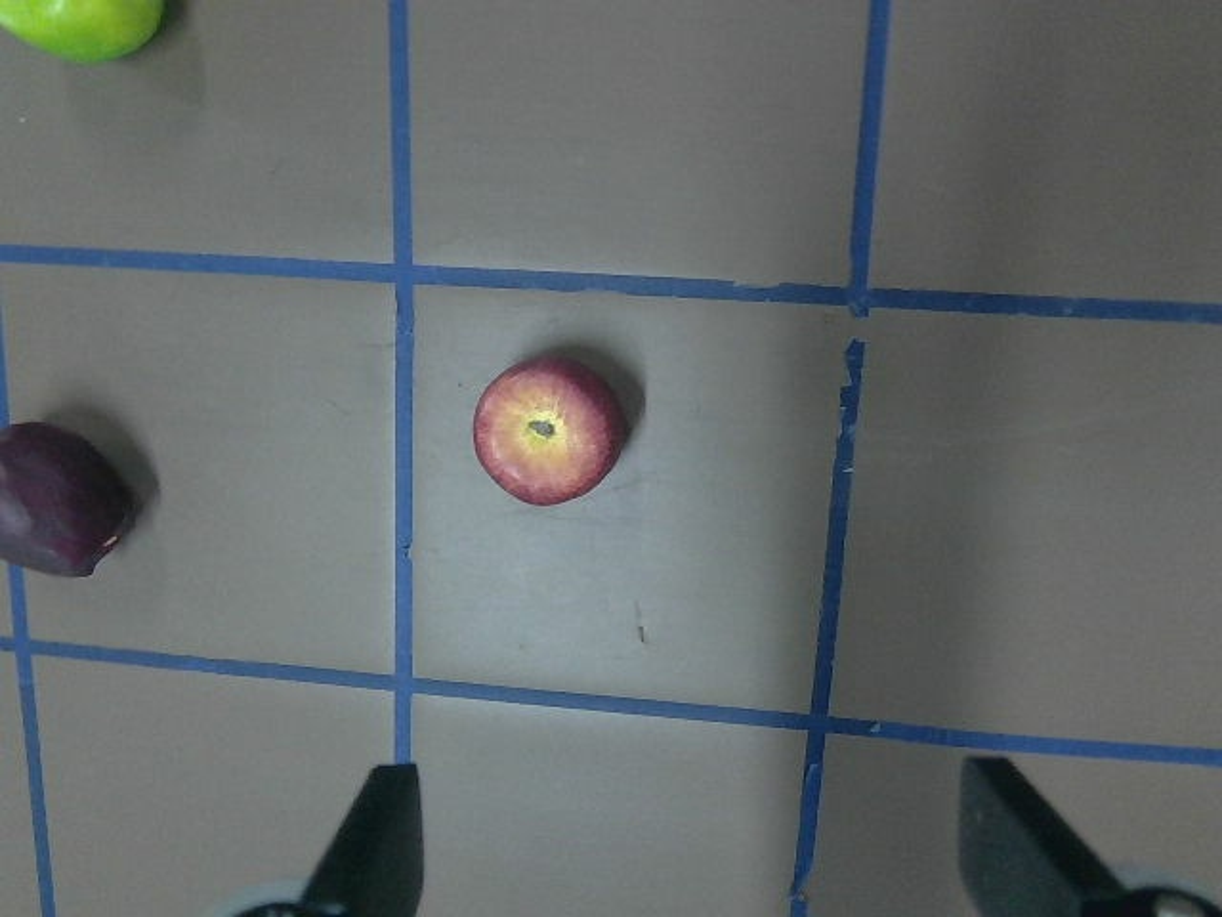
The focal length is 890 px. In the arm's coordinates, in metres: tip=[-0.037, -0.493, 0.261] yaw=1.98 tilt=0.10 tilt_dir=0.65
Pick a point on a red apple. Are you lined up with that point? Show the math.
Red apple: pixel (548, 419)
Where the gripper would land: (632, 466)
Error right in the image ≈ -0.036 m
Error up in the image ≈ 0.031 m
Image right, in the arm's axes = (cos(yaw), sin(yaw)) = (cos(1.98), sin(1.98)) = (-0.398, 0.917)
Image up, in the arm's axes = (-sin(yaw), cos(yaw)) = (-0.917, -0.398)
Move = error right × image right + error up × image up = -0.036 × (-0.398, 0.917) + 0.031 × (-0.917, -0.398) = (-0.014, -0.045) m
New position = tip + move = (-0.037, -0.493) + (-0.014, -0.045) = (-0.051, -0.538) m
Length of the move = √((-0.014)² + (-0.045)²) = 0.047 m
Lined up (within 0.02 m)? 0.047 ≥ 0.02, so no
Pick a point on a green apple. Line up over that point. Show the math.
Green apple: pixel (79, 29)
Where the gripper would land: (632, 466)
Error right in the image ≈ -0.220 m
Error up in the image ≈ 0.190 m
Image right, in the arm's axes = (cos(yaw), sin(yaw)) = (cos(1.98), sin(1.98)) = (-0.398, 0.917)
Image up, in the arm's axes = (-sin(yaw), cos(yaw)) = (-0.917, -0.398)
Move = error right × image right + error up × image up = -0.220 × (-0.398, 0.917) + 0.190 × (-0.917, -0.398) = (-0.087, -0.277) m
New position = tip + move = (-0.037, -0.493) + (-0.087, -0.277) = (-0.124, -0.770) m
Length of the move = √((-0.087)² + (-0.277)²) = 0.290 m
Lined up already (within 0.02 m)? 0.290 ≥ 0.02, so no
